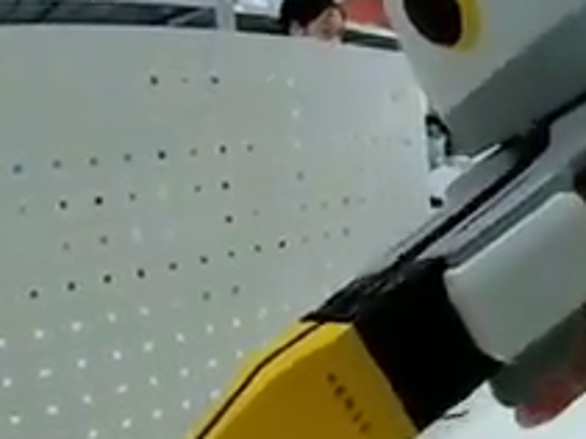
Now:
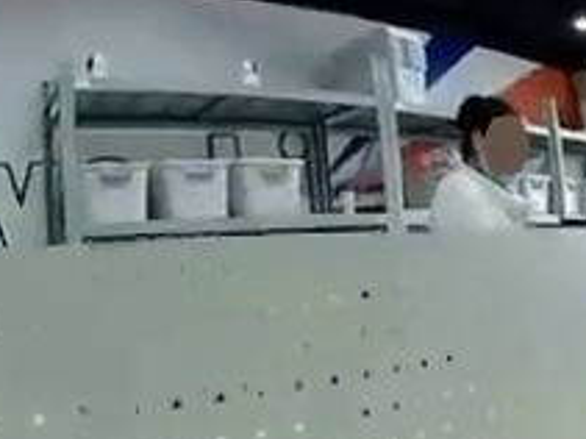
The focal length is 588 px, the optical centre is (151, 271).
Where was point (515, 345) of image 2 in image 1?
[297, 148]
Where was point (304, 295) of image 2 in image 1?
[56, 80]
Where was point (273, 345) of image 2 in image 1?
[27, 125]
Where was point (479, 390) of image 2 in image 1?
[260, 186]
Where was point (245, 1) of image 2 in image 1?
out of view
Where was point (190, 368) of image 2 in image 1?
out of view
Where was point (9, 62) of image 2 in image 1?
out of view
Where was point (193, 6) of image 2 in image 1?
out of view
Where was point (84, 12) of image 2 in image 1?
out of view
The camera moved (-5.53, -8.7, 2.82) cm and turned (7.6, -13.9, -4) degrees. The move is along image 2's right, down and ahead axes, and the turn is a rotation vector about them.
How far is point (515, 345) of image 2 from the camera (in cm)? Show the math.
Match in image 1: (297, 148)
Lens distortion: too large to triangulate
Depth by eye ≈ 39.8 cm
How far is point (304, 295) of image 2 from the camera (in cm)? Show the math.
Match in image 1: (56, 80)
Lens distortion: too large to triangulate
Depth by eye ≈ 34.2 cm
